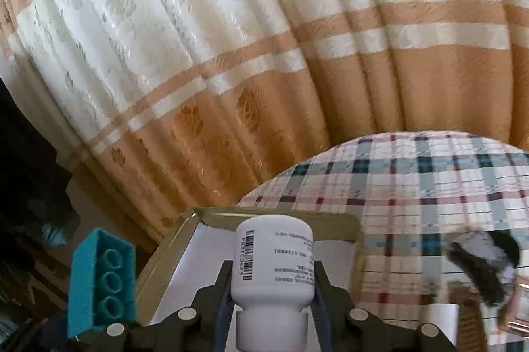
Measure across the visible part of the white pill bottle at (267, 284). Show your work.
Physical size ≈ 3.4 cm
Edges: (231, 284), (314, 284)
Size in pixels = 314 - 231 = 83 px
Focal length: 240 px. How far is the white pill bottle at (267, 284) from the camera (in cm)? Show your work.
Depth = focal length · physical size / size in pixels = 240 · 3.4 / 83 = 9.8 cm
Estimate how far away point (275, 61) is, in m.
0.352
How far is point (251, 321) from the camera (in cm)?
8.7
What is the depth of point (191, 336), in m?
0.070
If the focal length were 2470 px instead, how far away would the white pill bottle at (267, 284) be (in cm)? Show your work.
Depth = focal length · physical size / size in pixels = 2470 · 3.4 / 83 = 101.2 cm
